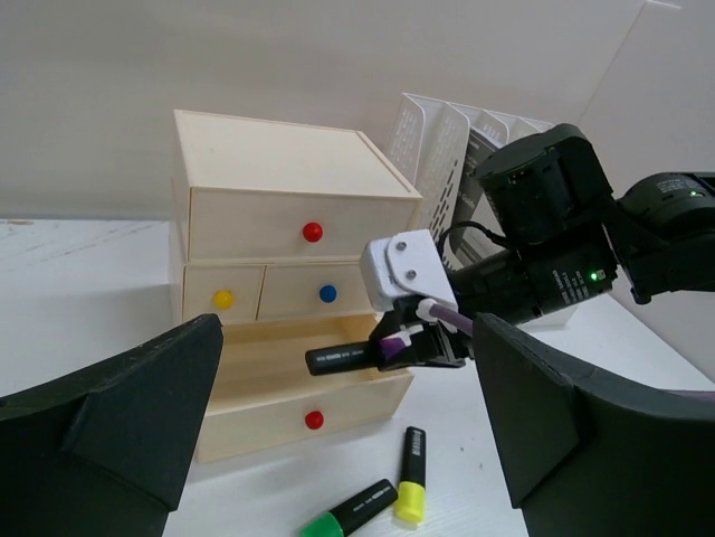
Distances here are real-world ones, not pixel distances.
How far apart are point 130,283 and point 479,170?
0.487 metres

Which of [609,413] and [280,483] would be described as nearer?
[609,413]

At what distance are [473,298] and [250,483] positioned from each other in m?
0.278

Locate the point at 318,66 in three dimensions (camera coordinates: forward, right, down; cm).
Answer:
(67.9, -6.5, -32.5)

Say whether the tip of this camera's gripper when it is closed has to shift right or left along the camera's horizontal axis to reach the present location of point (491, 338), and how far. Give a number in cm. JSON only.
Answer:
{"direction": "right", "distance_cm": 4.3}

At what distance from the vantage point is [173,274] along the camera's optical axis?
503 mm

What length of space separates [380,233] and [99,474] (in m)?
0.391

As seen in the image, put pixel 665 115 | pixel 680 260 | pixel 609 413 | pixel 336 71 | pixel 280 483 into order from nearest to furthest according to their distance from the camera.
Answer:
pixel 609 413 → pixel 680 260 → pixel 280 483 → pixel 336 71 → pixel 665 115

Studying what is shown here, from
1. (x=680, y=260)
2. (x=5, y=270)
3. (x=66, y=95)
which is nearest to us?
(x=680, y=260)

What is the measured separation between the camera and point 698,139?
77.0 cm

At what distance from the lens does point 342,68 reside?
0.696 m

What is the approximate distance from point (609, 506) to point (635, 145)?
0.993 m

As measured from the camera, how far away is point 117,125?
2.043 feet

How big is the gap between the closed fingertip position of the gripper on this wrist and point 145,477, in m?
0.073

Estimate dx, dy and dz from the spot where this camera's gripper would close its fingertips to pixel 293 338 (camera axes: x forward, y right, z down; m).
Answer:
(0.425, -0.083, 0.067)

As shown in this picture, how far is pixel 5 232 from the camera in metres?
0.592

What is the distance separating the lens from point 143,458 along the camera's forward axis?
0.318ft

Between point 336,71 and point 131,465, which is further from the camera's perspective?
point 336,71

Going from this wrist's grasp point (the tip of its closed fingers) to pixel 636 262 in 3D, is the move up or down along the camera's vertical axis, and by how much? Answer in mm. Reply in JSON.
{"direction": "up", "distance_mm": 24}

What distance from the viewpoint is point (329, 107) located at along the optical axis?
2.389 feet

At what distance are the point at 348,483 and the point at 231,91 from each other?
56.1 cm

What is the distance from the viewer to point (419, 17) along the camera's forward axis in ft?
2.266

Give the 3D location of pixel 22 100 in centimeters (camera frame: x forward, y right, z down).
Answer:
(56.2, -43.9, -22.7)

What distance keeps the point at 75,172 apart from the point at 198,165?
15.25 inches

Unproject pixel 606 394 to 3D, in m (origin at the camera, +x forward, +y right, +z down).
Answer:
(0.076, 0.043, 0.021)

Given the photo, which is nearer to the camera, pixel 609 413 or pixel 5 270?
pixel 609 413

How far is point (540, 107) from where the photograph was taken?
902mm
